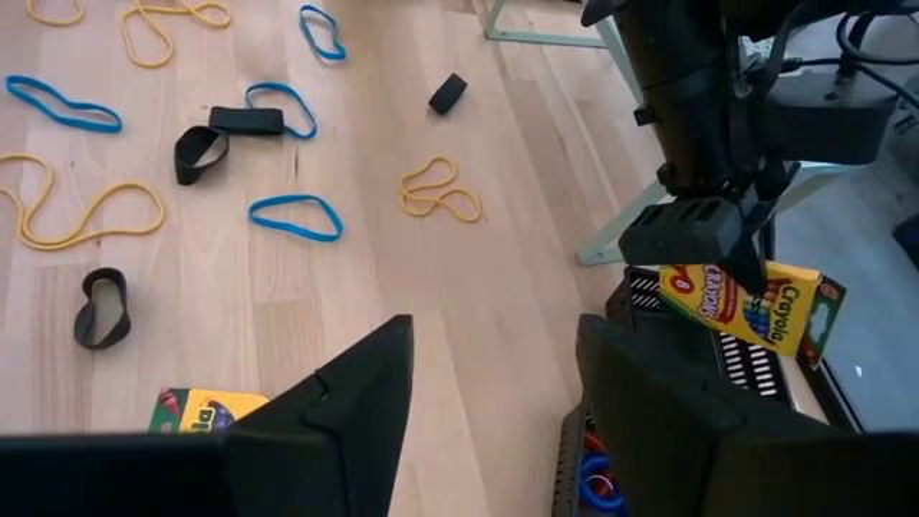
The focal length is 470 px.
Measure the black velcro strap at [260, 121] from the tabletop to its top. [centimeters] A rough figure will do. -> 2 centimeters
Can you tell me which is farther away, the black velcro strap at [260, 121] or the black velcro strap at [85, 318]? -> The black velcro strap at [260, 121]
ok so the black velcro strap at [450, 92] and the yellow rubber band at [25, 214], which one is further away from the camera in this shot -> The black velcro strap
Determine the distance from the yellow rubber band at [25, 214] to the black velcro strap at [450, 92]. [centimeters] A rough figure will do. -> 36 centimeters
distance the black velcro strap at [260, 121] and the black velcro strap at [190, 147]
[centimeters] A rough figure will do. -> 6 centimeters
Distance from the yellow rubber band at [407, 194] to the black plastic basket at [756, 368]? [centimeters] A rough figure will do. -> 36 centimeters
